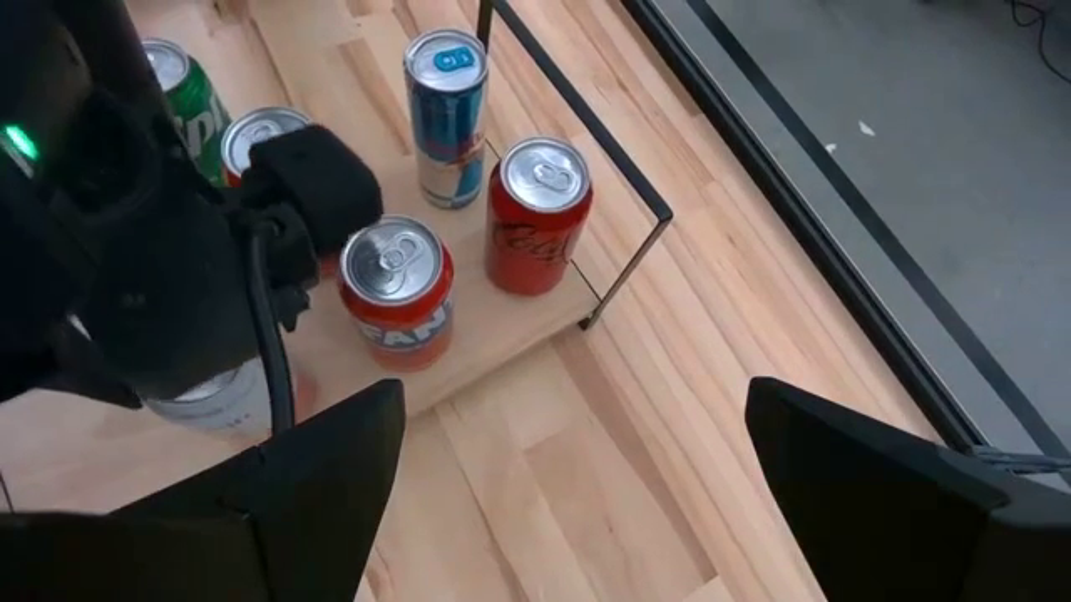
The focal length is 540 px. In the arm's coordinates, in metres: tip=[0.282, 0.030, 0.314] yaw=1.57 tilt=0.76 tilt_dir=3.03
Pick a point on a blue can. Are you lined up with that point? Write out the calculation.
Blue can: pixel (447, 92)
Going straight down, the gripper lands at: (500, 494)
Offset right in the picture ≈ -0.047 m
Offset up in the picture ≈ 0.224 m
Picture right, in the arm's axes = (cos(yaw), sin(yaw)) = (cos(1.57), sin(1.57)) = (0.001, 1.000)
Picture up, in the arm's axes = (-sin(yaw), cos(yaw)) = (-1.000, 0.001)
Move = offset right × picture right + offset up × picture up = -0.047 × (0.001, 1.000) + 0.224 × (-1.000, 0.001) = (-0.224, -0.047) m
Goal = tip + move = (0.282, 0.030) + (-0.224, -0.047) = (0.058, -0.017) m
Distance to move = √((-0.224)² + (-0.047)²) = 0.229 m
Lined up (within 0.02 m)? 0.229 ≥ 0.02, so no
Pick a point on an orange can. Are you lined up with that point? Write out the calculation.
Orange can: pixel (397, 293)
Going straight down, the gripper lands at: (500, 494)
Offset right in the picture ≈ -0.066 m
Offset up in the picture ≈ 0.091 m
Picture right, in the arm's axes = (cos(yaw), sin(yaw)) = (cos(1.57), sin(1.57)) = (0.001, 1.000)
Picture up, in the arm's axes = (-sin(yaw), cos(yaw)) = (-1.000, 0.001)
Move = offset right × picture right + offset up × picture up = -0.066 × (0.001, 1.000) + 0.091 × (-1.000, 0.001) = (-0.091, -0.066) m
Goal = tip + move = (0.282, 0.030) + (-0.091, -0.066) = (0.191, -0.036) m
Distance to move = √((-0.091)² + (-0.066)²) = 0.112 m
Lined up (within 0.02 m)? 0.112 ≥ 0.02, so no
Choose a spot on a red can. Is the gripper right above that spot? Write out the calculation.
Red can: pixel (539, 191)
Going straight down, the gripper lands at: (500, 494)
Offset right in the picture ≈ 0.011 m
Offset up in the picture ≈ 0.161 m
Picture right, in the arm's axes = (cos(yaw), sin(yaw)) = (cos(1.57), sin(1.57)) = (0.001, 1.000)
Picture up, in the arm's axes = (-sin(yaw), cos(yaw)) = (-1.000, 0.001)
Move = offset right × picture right + offset up × picture up = 0.011 × (0.001, 1.000) + 0.161 × (-1.000, 0.001) = (-0.161, 0.011) m
Goal = tip + move = (0.282, 0.030) + (-0.161, 0.011) = (0.121, 0.041) m
Distance to move = √((-0.161)² + 0.011²) = 0.161 m
Lined up (within 0.02 m)? 0.161 ≥ 0.02, so no
